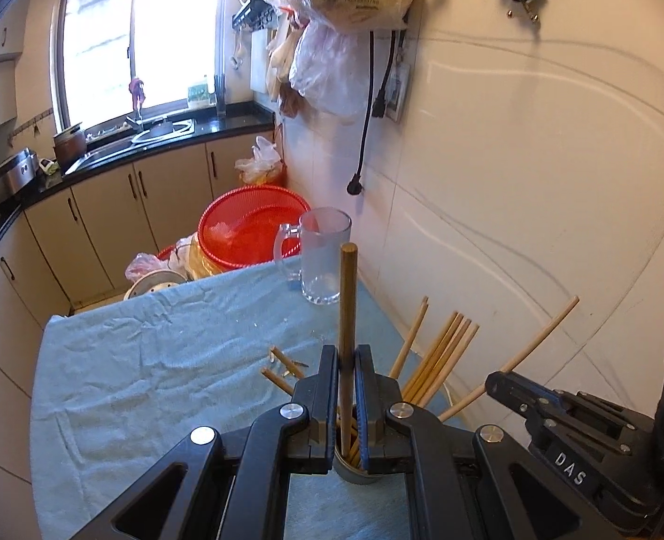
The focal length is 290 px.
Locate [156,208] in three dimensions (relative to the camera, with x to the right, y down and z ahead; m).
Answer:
(-0.878, -0.311, 1.227)

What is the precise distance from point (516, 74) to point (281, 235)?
0.415 m

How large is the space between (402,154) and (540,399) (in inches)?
19.25

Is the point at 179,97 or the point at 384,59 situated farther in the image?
the point at 179,97

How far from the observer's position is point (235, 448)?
0.203 ft

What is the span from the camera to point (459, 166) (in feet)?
1.293

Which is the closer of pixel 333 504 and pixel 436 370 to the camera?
pixel 436 370

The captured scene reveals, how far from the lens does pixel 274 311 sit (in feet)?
1.586

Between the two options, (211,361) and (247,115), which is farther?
(247,115)

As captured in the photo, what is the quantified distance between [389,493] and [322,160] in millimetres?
851

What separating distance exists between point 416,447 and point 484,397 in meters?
0.508

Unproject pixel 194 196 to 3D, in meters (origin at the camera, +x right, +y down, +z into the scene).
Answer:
(-0.687, -0.367, 1.292)

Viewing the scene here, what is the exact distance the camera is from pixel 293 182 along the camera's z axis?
116.8cm

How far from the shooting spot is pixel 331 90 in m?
0.524

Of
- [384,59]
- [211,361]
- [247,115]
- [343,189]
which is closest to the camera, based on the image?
[211,361]

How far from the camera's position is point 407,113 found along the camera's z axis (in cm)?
45.7

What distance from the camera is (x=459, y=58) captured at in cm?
31.1

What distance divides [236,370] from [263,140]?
37.67 inches

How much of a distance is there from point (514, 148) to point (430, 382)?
0.305 metres

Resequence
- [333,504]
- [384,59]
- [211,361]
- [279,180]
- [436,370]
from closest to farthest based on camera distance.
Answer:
[436,370]
[333,504]
[211,361]
[384,59]
[279,180]

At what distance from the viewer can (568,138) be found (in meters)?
0.218

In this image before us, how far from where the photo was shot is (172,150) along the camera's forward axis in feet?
3.605

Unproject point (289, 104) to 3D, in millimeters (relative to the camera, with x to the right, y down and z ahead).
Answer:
(-151, -567, 868)
